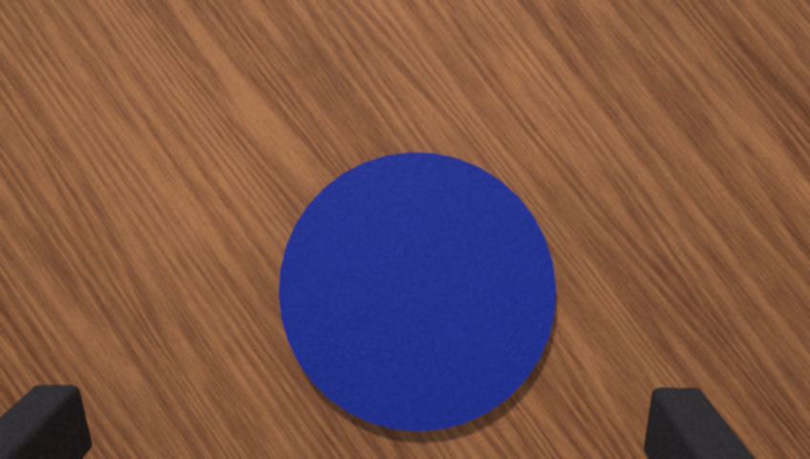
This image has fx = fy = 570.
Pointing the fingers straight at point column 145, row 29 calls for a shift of 0.084 m left and 0.063 m up.
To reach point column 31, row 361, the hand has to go left.
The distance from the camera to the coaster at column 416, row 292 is 0.176 m.
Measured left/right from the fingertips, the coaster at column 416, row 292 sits 0.009 m right.
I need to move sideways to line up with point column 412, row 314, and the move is 0.007 m right.
